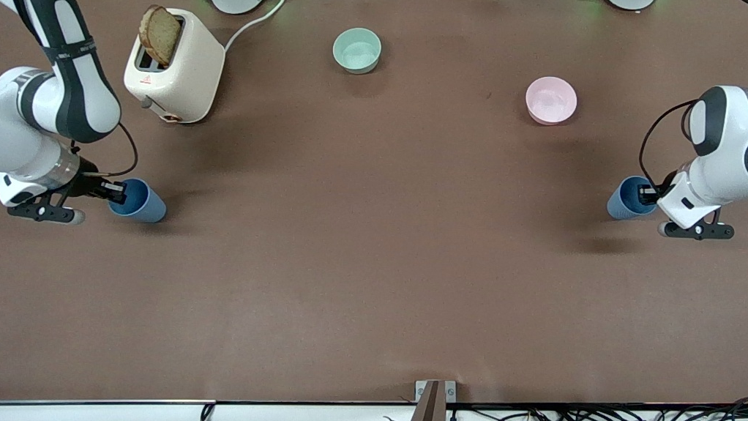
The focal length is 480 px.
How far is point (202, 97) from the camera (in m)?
1.178
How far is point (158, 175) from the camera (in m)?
1.143
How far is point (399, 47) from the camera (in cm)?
124.9
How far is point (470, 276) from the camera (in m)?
1.044
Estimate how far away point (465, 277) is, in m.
1.044
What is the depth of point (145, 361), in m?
0.998
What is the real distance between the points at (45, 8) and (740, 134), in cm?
99.1
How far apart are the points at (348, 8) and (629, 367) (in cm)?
108.6
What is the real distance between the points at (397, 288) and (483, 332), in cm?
20.3
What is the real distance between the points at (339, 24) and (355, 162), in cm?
39.5
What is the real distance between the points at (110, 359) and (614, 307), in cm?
105.5
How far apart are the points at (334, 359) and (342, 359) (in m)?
0.015
